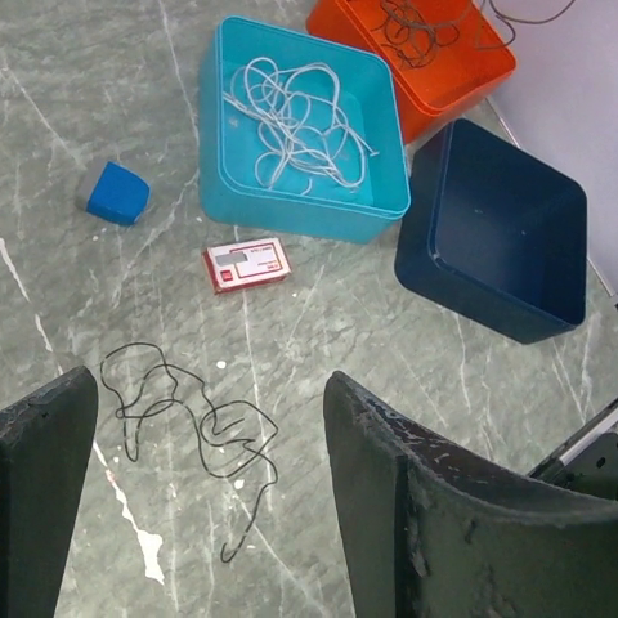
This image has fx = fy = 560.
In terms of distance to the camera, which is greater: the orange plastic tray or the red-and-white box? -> orange plastic tray
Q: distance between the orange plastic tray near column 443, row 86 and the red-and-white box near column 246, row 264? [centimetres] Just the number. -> 38
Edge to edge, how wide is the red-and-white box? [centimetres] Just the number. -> 4
